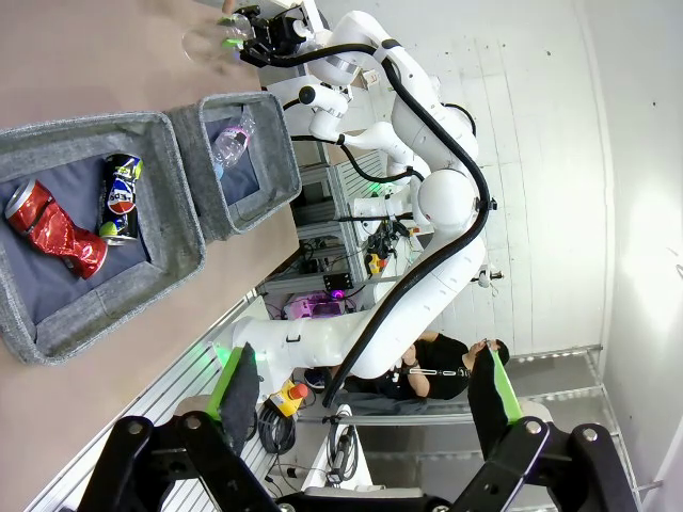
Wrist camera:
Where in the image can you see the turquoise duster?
Not in frame.
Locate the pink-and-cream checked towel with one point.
Can't see any pink-and-cream checked towel.
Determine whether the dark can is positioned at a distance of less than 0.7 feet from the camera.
No.
